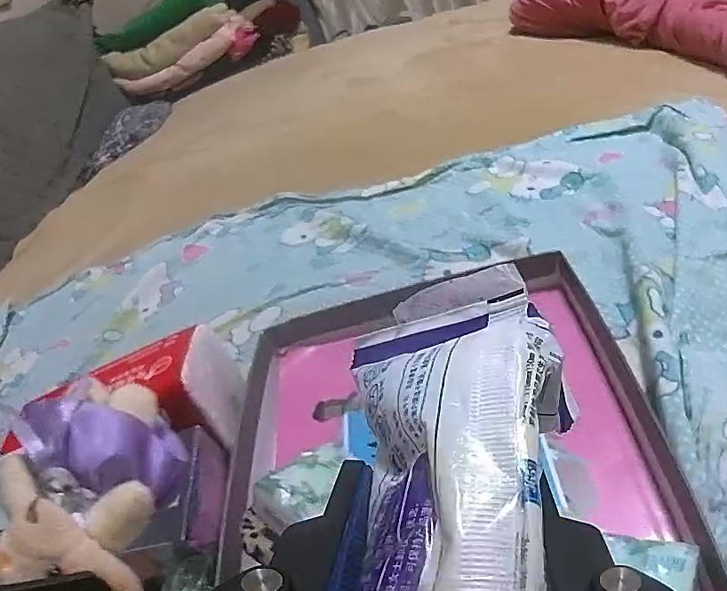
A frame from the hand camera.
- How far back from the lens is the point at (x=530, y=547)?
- Approximately 72 mm
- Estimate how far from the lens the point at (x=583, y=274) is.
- Approximately 382 mm
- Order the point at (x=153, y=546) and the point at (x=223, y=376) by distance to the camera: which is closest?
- The point at (x=153, y=546)
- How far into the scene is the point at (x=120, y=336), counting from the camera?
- Approximately 555 mm
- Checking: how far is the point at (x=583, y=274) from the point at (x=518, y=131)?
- Approximately 306 mm
